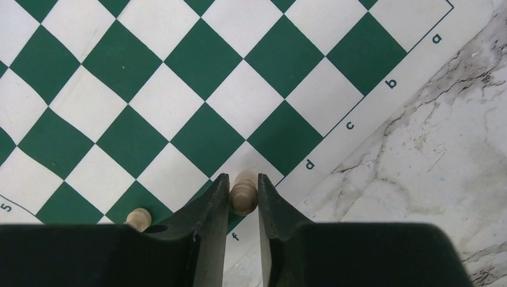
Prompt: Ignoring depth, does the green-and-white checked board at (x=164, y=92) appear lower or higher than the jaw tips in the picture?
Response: higher

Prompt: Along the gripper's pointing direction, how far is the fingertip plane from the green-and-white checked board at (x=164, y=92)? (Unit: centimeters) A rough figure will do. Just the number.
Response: 6

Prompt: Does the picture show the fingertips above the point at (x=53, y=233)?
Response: yes

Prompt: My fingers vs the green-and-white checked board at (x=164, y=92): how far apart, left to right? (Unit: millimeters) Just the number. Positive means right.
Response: -52

